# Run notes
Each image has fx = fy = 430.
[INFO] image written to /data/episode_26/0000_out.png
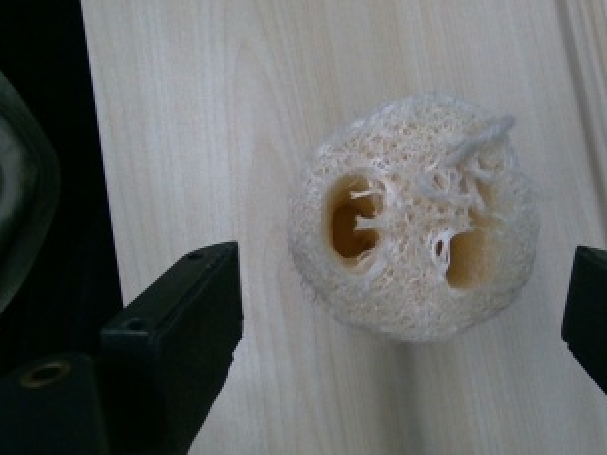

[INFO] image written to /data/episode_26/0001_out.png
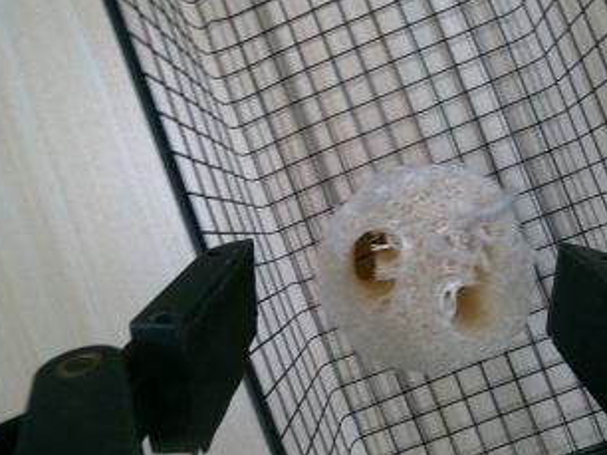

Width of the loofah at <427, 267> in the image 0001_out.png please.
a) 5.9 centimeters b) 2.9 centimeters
a
